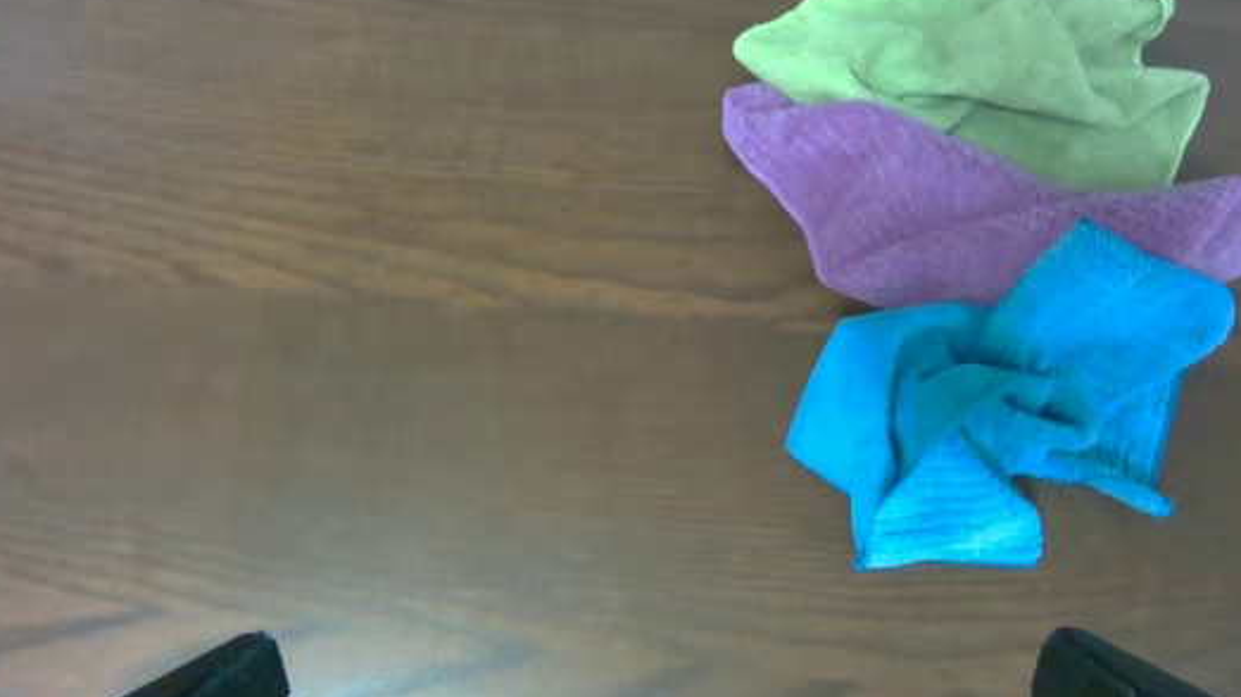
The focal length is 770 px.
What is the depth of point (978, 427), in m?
0.35
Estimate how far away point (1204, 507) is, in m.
0.39
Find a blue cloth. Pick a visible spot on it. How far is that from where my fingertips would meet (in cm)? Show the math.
Where the fingertips would meet: pixel (647, 691), depth ≈ 9.5 cm
Blue cloth: pixel (966, 396), depth ≈ 34.0 cm
Forward = object depth − fingertip depth = 34.0 − 9.5 = 24.5 cm
Right of the fingertips ≈ 14.0 cm
Down from the fingertips ≈ -4.0 cm
Straight-line distance = √(forward² + right² + down²) = √(24.5² + 14.0² + (-4.0)²) = 28.5 cm
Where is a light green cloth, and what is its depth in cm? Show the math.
Location: (1002, 58)
Edges: (771, 85), (1206, 85)
Size in pixels = 1206 − 771 = 435 px
Physical size ≈ 23.9 cm
Depth = focal length × physical size / size in pixels = 770 × 23.9 / 435 = 42.3 cm
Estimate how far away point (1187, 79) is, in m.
0.42
